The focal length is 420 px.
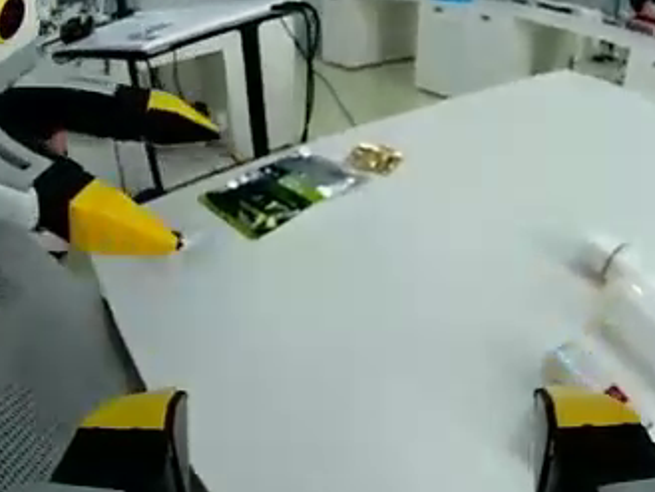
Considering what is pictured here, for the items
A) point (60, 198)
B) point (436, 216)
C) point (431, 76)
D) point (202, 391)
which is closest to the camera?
point (60, 198)

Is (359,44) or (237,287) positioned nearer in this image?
(237,287)

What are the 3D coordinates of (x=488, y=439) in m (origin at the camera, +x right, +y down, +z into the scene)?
(0.090, 0.113, 0.213)

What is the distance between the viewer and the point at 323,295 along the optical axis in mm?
318

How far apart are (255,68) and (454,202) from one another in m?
0.503

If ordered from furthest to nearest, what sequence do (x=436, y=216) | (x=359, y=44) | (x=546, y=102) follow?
(x=359, y=44) > (x=546, y=102) > (x=436, y=216)

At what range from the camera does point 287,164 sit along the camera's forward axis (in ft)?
1.613

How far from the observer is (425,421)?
0.228 metres

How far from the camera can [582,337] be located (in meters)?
0.263

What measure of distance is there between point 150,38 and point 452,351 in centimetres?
41.6

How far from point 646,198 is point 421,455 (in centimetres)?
42.8

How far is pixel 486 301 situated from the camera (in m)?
0.303

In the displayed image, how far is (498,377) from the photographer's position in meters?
0.247

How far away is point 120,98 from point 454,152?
16.35 inches

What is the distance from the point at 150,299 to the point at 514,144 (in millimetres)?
490

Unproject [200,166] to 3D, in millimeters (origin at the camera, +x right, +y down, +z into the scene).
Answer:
(-621, -377, 1956)

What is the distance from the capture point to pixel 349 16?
3.222 metres

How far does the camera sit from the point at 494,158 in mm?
496

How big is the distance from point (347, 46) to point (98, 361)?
3.636 m

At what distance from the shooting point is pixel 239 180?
46.6cm

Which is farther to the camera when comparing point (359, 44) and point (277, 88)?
point (359, 44)

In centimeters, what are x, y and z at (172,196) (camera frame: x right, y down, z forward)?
(-17.5, -5.3, 45.0)

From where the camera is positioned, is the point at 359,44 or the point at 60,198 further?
the point at 359,44
